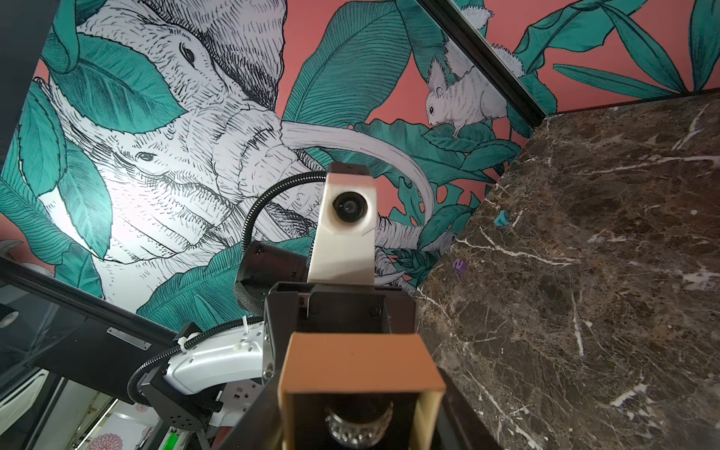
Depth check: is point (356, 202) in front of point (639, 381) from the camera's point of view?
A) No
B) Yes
B
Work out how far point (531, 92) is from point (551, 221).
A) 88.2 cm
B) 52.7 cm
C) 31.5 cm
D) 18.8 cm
C
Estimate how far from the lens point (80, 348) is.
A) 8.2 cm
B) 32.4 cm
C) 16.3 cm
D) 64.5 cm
D
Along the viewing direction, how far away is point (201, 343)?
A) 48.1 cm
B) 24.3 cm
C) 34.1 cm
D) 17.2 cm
C
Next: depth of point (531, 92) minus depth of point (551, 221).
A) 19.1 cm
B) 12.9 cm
B
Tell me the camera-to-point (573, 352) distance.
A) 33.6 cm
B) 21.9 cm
A
